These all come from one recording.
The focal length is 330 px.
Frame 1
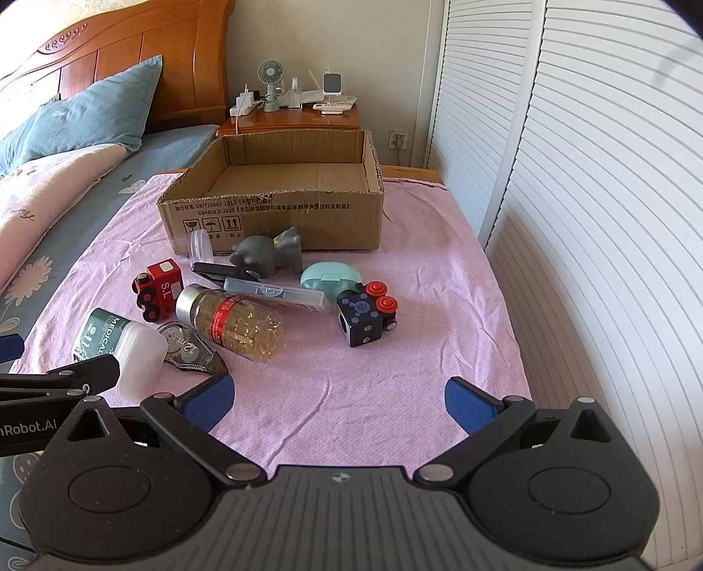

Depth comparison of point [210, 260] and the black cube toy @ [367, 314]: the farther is point [210, 260].
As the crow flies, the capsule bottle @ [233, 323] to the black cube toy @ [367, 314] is 11 cm.
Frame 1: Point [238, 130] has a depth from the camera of 91 cm.
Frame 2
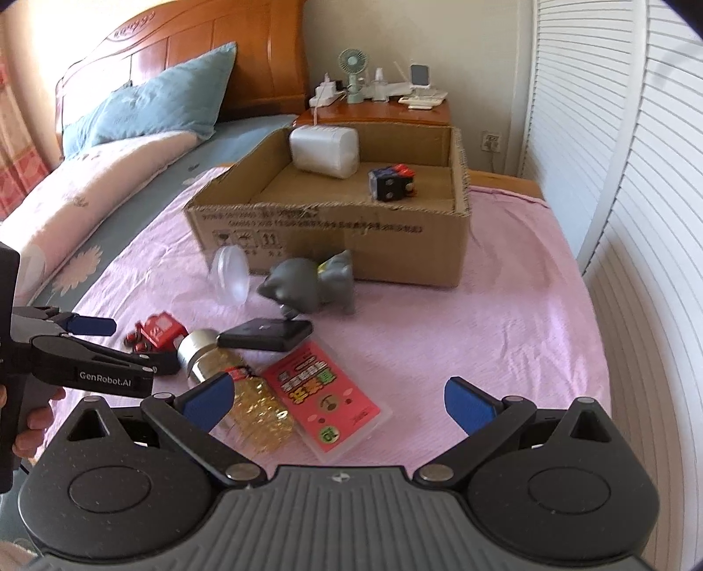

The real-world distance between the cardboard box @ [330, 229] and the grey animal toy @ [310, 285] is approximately 5 cm.
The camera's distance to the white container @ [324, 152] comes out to 38 cm.
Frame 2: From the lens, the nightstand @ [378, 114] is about 87 cm away.
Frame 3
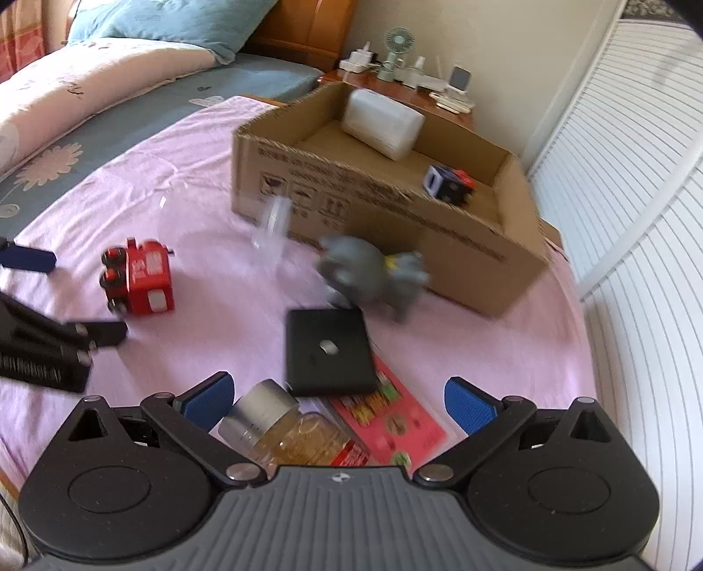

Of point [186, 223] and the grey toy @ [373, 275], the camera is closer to the grey toy @ [373, 275].
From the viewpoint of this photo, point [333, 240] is 22 cm away.
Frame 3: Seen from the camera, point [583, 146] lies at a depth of 71 cm.
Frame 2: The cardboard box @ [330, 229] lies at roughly 25 cm from the camera.
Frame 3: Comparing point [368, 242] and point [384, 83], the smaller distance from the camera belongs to point [368, 242].
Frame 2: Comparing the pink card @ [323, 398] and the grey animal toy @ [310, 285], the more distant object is the grey animal toy.
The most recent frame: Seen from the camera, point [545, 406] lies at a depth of 22 cm.
